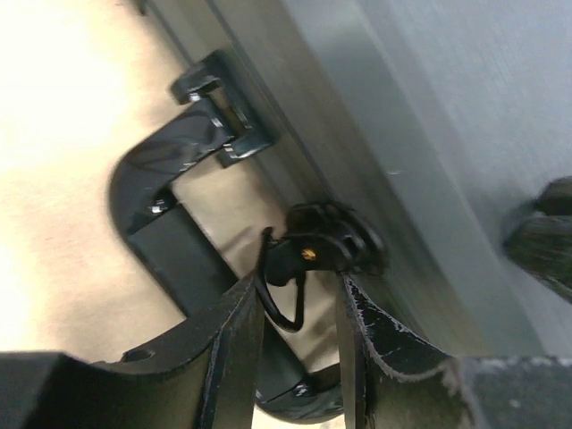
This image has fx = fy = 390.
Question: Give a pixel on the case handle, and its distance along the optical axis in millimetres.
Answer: (177,171), 139 mm

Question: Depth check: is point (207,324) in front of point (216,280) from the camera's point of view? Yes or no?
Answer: Yes.

